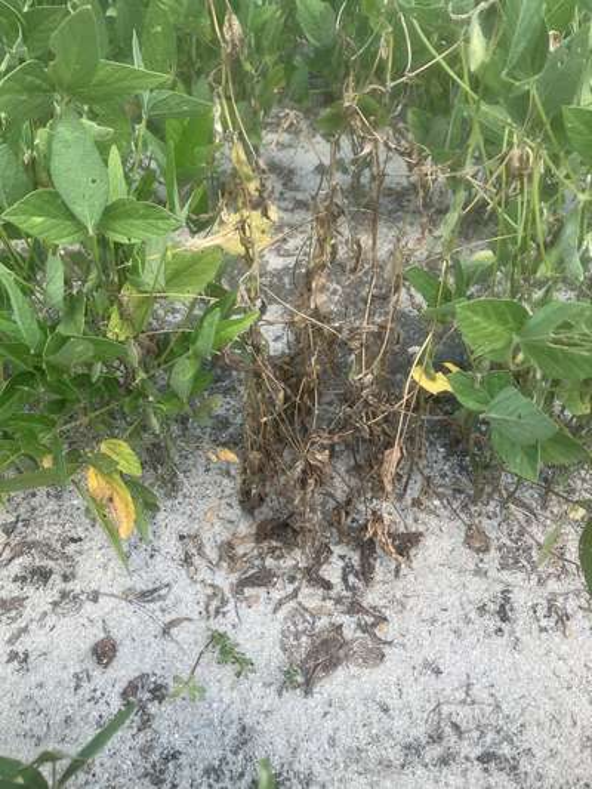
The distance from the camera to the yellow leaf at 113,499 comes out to 43.3 inches.
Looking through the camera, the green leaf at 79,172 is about 36.8 inches away.
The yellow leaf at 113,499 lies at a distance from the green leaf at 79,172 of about 12.7 inches.
